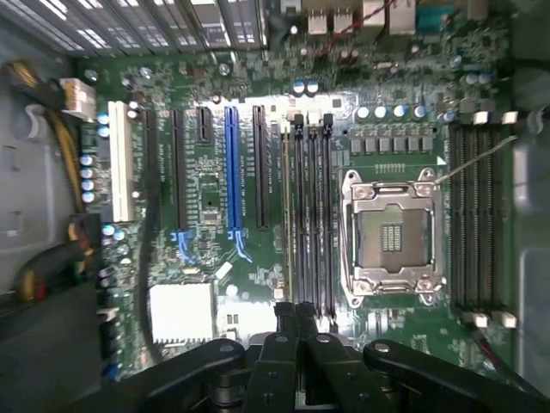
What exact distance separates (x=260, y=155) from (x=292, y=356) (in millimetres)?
178

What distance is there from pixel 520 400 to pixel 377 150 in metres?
0.197

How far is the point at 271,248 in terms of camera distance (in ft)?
0.836

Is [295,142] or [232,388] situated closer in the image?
[232,388]

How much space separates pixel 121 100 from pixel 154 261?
4.91 inches

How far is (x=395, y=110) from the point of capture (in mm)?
244

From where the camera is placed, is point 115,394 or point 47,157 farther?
point 47,157

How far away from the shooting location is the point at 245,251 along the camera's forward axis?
25.5 cm

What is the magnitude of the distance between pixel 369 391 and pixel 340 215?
0.181 metres

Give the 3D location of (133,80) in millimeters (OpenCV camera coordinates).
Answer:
(-106, -98, 253)

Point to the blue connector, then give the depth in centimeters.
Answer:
[233,172], 24.8 centimeters

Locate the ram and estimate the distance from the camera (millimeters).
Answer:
[285, 224], 253 millimeters

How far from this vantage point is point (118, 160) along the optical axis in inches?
9.57

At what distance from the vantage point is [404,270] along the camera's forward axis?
250mm

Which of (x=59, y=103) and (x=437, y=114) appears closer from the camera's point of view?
(x=59, y=103)

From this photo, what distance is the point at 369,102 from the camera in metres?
0.250

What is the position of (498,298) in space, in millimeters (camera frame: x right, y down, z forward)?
(168, 65, 251)

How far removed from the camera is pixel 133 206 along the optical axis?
25.3cm

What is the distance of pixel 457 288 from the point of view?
0.251 m
